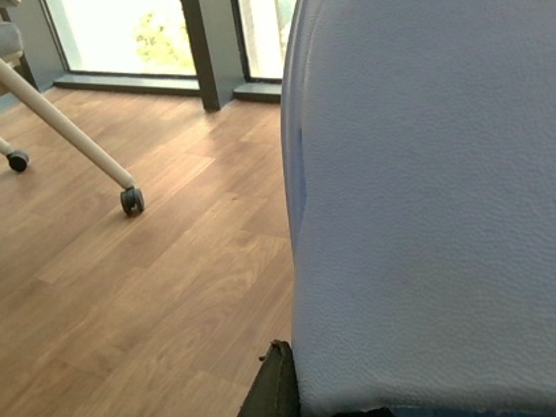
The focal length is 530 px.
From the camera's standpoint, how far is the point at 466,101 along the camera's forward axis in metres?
0.081

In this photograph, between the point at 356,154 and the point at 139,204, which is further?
the point at 139,204

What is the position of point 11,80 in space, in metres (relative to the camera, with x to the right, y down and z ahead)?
(-0.425, -0.204, 0.831)

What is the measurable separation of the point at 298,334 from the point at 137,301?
876 mm

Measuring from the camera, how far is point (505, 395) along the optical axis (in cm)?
6.4

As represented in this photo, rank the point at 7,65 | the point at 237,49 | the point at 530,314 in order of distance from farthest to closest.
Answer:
the point at 237,49 > the point at 7,65 > the point at 530,314

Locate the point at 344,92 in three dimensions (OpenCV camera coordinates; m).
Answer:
(0.012, -0.021, 0.097)

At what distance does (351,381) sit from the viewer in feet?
0.237

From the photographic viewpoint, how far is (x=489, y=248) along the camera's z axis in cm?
7.0

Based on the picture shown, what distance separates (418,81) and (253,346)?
72.7 centimetres

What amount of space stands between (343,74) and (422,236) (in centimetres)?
3.9

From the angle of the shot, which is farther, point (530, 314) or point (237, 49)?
point (237, 49)

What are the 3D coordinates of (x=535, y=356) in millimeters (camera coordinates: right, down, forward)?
(31, 18, 63)

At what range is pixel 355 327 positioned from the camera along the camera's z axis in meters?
0.076

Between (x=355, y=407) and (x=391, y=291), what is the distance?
17 millimetres

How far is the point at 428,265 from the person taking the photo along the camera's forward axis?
7.3 cm

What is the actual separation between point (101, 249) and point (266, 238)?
341mm

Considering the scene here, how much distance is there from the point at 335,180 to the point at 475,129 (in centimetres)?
2.3

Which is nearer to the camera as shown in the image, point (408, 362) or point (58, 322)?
point (408, 362)

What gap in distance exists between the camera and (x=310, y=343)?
7.9cm

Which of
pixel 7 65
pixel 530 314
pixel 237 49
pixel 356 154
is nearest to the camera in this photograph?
pixel 530 314

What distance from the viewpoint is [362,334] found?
0.075 metres

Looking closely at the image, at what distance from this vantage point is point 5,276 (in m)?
1.007
